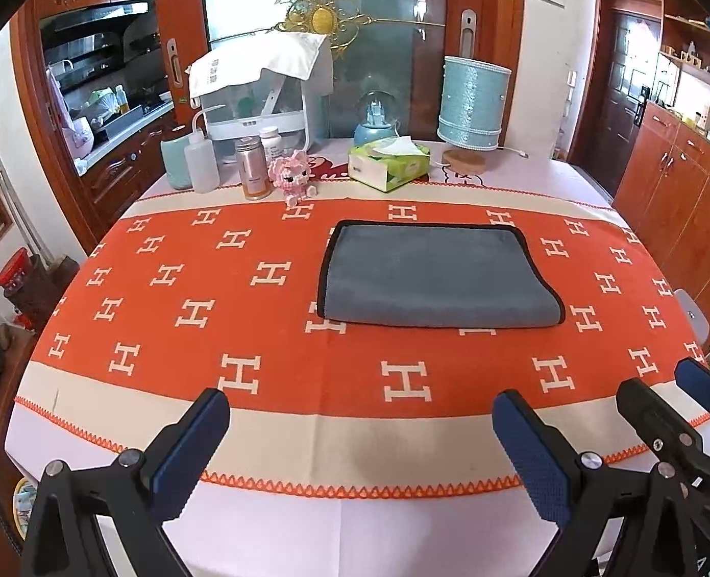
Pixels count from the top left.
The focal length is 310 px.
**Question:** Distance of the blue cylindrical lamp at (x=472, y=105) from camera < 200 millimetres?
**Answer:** No

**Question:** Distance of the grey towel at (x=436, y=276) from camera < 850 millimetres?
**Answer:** Yes

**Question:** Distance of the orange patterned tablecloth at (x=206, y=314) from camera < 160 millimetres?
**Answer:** No

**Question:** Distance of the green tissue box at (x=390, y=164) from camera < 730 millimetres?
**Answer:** Yes

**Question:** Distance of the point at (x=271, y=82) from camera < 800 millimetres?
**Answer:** Yes

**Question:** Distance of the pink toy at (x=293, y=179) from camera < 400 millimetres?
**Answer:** No

